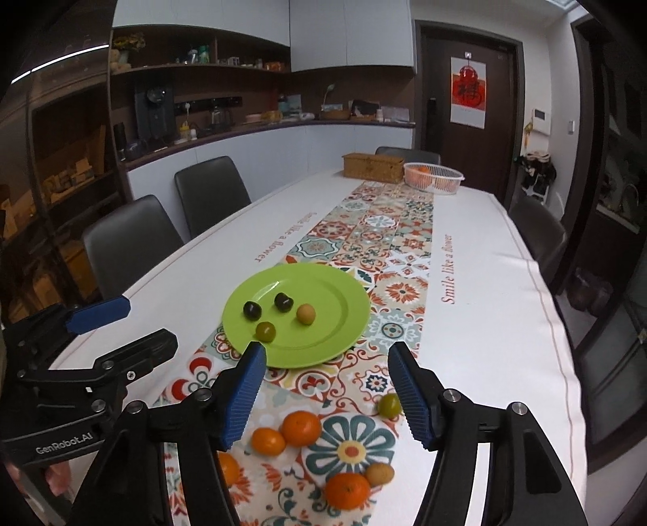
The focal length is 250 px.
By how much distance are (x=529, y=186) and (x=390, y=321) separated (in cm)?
200.2

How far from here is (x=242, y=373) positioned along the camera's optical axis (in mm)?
92

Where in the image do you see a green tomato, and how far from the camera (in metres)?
(266, 331), 0.314 metres

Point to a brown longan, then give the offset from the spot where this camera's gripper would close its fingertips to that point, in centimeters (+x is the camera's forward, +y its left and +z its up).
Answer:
(305,314), offset (21.0, 3.0, -1.2)

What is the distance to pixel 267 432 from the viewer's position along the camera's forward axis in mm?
204

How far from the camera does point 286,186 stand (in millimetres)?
944

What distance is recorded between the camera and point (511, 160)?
1.593 metres

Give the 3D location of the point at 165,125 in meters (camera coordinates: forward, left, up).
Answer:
(1.024, 0.951, 0.899)

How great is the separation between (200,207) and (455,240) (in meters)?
1.039

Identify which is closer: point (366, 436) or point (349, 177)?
point (366, 436)

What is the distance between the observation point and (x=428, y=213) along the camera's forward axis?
0.701 meters

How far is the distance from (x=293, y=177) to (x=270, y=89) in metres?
1.021

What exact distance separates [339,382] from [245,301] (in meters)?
0.197

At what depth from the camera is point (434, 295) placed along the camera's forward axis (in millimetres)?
399

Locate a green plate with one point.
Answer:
[344,324]

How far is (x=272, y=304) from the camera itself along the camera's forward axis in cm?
38.7

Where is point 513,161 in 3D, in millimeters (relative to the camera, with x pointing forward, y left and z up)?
(1539, -1615, 1015)

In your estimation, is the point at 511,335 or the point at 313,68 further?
the point at 313,68

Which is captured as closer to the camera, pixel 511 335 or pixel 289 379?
pixel 289 379

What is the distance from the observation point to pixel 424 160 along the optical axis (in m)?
1.112
